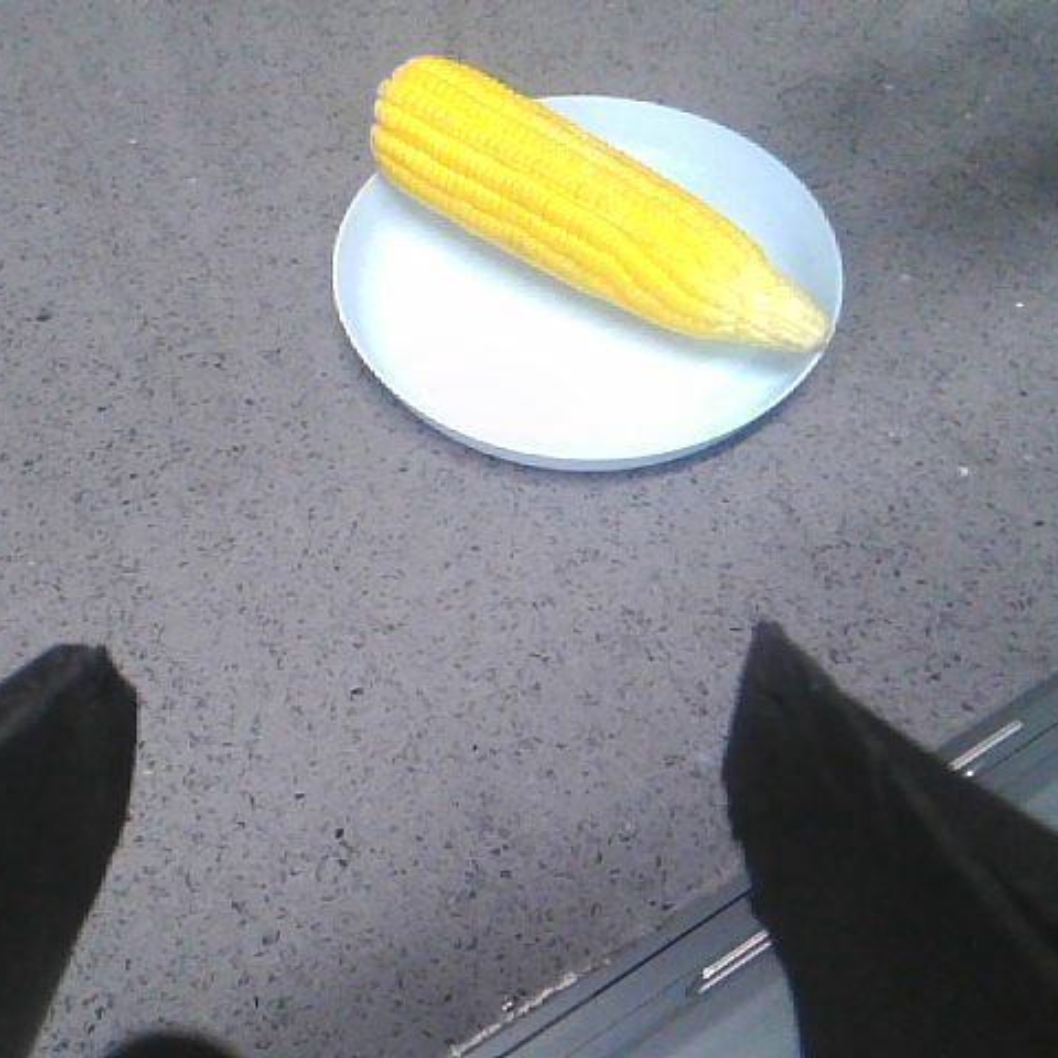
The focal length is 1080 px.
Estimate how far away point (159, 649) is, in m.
0.33
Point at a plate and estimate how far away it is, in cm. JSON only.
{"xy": [545, 375], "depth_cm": 38.1}
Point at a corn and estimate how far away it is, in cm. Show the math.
Position in the image: (461, 142)
Edges: (378, 98), (822, 339)
Size in pixels = √((822 − 378)² + (339 − 98)²) = 505 px
Physical size ≈ 17.8 cm
Depth = focal length × physical size ÷ size in pixels = 1080 × 17.8 ÷ 505 = 38.1 cm
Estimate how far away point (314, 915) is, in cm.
28.7
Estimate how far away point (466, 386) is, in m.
0.38
